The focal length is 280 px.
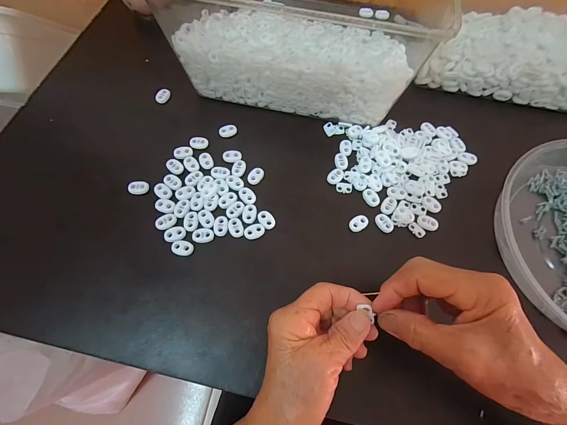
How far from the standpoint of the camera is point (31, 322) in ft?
0.886

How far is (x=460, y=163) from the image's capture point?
345 mm

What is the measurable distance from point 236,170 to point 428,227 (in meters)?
0.228

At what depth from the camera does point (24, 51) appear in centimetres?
48.1

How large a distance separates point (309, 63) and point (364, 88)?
6.6 centimetres

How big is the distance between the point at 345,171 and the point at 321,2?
0.342m

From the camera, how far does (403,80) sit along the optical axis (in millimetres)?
294

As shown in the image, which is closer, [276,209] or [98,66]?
[276,209]

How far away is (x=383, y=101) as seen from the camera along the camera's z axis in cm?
32.3

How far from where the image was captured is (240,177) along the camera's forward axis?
0.333 m

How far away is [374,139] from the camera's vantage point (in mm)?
347

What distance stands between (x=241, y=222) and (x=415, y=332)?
193 mm

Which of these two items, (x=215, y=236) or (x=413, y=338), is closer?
(x=413, y=338)

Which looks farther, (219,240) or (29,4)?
(29,4)

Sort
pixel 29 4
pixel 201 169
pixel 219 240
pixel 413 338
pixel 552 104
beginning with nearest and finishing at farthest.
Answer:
pixel 413 338 < pixel 219 240 < pixel 201 169 < pixel 552 104 < pixel 29 4

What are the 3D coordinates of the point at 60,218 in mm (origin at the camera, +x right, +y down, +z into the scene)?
(-250, 7, 315)

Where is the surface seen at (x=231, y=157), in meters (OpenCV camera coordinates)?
(-0.064, -0.067, 0.341)

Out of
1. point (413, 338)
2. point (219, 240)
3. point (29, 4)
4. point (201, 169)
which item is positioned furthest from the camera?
point (29, 4)

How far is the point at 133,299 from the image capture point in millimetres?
277

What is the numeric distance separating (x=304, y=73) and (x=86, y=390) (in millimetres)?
892

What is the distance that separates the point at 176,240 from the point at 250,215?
0.271ft

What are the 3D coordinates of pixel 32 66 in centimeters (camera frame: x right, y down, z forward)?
(-44.5, -26.0, 49.7)

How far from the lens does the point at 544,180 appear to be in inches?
13.28
